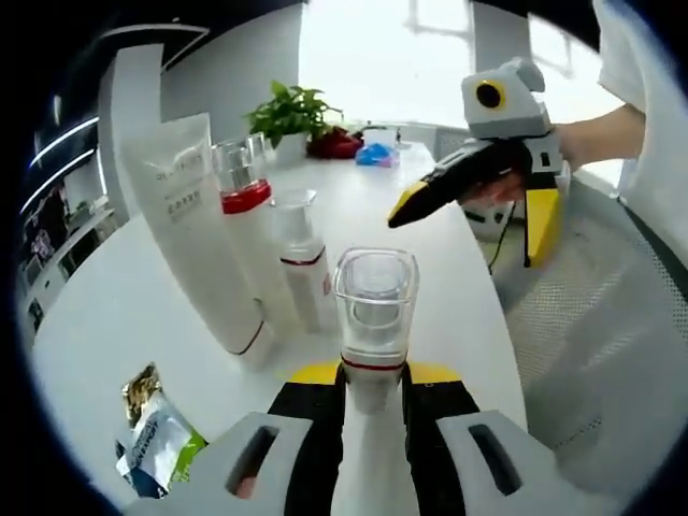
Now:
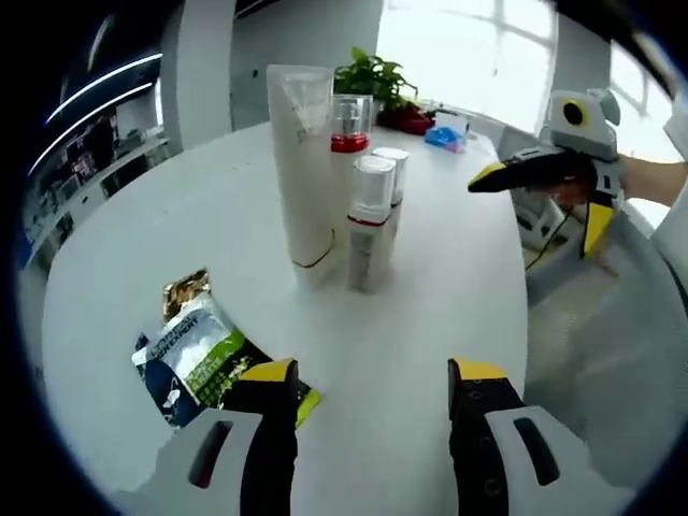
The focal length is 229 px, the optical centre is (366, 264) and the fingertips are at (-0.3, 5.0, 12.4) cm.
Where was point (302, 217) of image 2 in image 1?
[213, 301]
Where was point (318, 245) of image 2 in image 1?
[246, 328]
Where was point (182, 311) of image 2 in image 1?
[143, 414]
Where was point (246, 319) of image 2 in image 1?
[201, 415]
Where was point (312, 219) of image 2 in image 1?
[225, 299]
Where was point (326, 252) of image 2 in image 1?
[258, 328]
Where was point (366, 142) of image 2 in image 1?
[269, 189]
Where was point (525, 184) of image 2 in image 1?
[456, 196]
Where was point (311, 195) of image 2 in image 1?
[212, 271]
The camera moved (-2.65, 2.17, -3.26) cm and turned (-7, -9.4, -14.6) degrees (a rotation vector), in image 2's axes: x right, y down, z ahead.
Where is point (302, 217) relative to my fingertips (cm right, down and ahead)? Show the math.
Same point in image 1: (213, 301)
Lens distortion: too large to triangulate
Estimated depth ≈ 15.9 cm
Right of the camera ≈ -4.6 cm
Down from the camera ≈ -3.4 cm
From the fingertips = (right, down, depth) − fingertips = (-4.6, -3.4, 15.9) − (-0.3, 5.0, 12.4) = (-4.3, -8.4, 3.5) cm
Is that point where the fingertips would close? no
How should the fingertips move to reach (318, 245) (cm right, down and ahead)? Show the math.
Same point in image 1: (246, 328)
Lens distortion: too large to triangulate
Estimated depth ≈ 18.6 cm
Right of the camera = (x − centre x) × depth / focal length = (318 − 366) × 18.6 / 229 = -3.9 cm
Down from the camera = (y − centre y) × depth / focal length = (245 − 264) × 18.6 / 229 = -1.5 cm
From the fingertips = (right, down, depth) − fingertips = (-3.9, -1.5, 18.6) − (-0.3, 5.0, 12.4) = (-3.6, -6.5, 6.2) cm
Is that point where the fingertips would close? no
